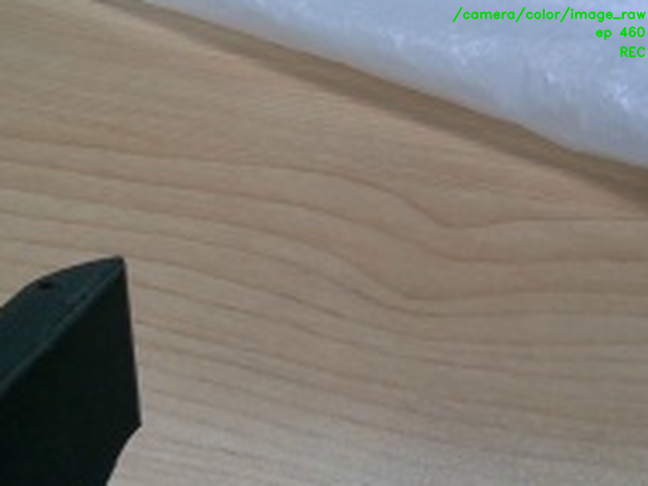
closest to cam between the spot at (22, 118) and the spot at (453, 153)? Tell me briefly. The spot at (453, 153) is the nearer one.
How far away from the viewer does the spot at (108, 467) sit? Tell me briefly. About 3.7 inches from the camera.
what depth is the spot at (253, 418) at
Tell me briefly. 6.4 inches or so.
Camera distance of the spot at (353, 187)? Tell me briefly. It's roughly 8.2 inches from the lens.
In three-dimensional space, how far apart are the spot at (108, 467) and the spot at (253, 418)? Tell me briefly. Somewhere around 2.8 inches.
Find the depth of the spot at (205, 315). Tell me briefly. 7.2 inches or so.
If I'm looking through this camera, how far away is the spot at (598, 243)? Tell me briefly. The spot at (598, 243) sits about 7.2 inches away.
